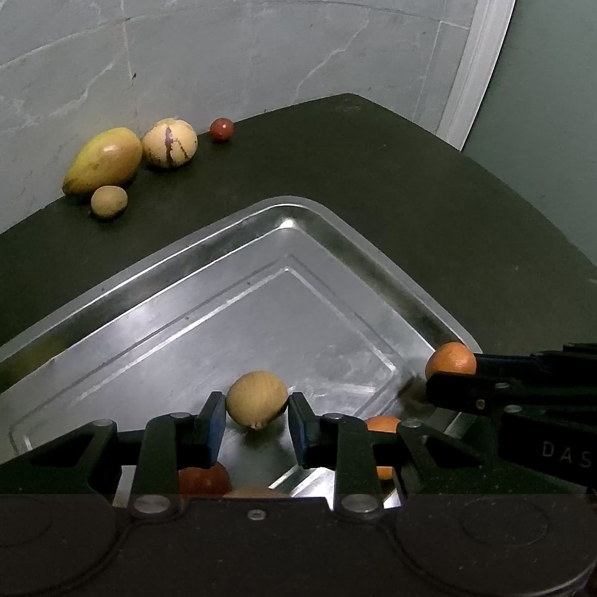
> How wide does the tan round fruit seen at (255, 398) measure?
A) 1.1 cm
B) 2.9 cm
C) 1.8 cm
B
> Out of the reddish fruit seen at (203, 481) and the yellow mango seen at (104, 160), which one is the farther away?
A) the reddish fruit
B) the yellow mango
B
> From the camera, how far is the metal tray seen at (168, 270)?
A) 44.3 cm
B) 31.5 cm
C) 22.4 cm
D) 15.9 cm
C
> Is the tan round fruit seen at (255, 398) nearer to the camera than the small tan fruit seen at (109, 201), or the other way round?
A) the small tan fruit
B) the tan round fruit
B
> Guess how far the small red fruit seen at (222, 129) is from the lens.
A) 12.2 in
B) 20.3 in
A
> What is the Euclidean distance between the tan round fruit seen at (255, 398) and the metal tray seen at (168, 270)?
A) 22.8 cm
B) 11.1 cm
B
